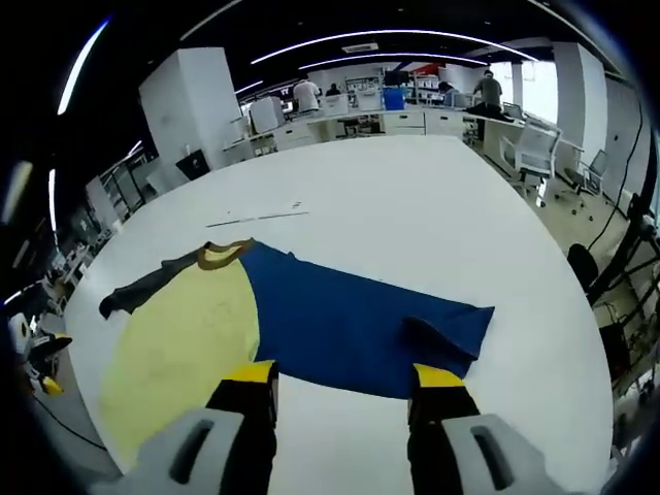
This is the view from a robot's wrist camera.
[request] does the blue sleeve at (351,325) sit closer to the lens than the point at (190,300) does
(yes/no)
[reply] yes
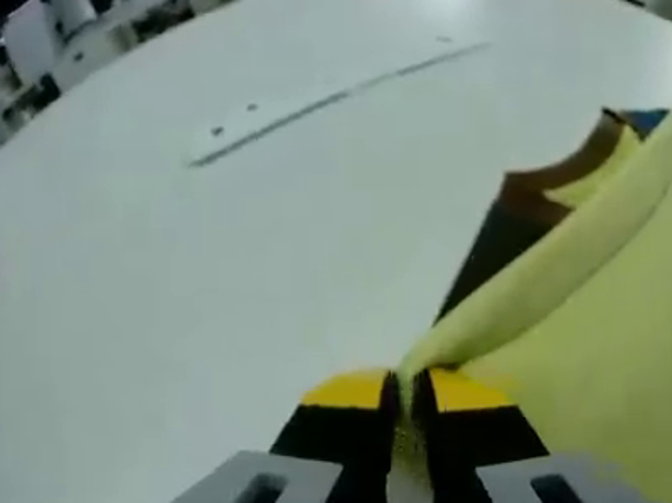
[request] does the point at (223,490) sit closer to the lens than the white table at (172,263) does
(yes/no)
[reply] yes
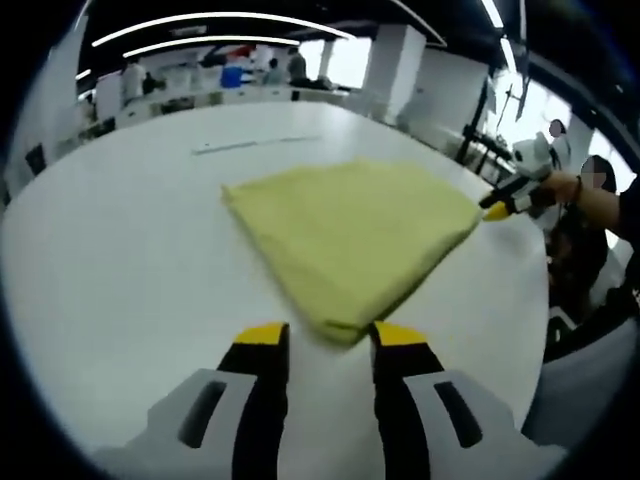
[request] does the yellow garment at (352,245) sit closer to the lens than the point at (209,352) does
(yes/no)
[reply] no
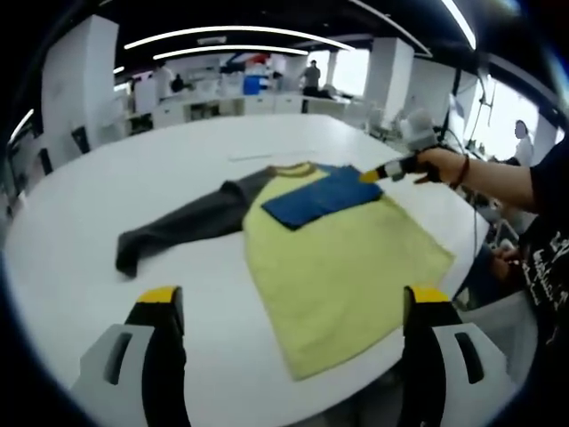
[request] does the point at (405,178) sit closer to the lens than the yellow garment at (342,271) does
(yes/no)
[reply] no
